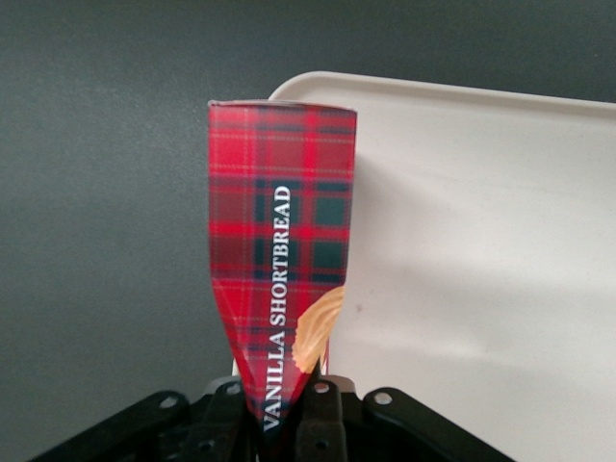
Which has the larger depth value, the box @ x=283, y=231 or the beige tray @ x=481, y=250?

the beige tray

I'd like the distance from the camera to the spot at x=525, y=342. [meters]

0.219 m

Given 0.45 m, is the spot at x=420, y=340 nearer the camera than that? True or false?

true

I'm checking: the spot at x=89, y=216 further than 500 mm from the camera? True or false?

false

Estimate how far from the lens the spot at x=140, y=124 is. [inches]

8.5 in

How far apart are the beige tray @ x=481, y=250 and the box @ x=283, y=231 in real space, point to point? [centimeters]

16.0 cm

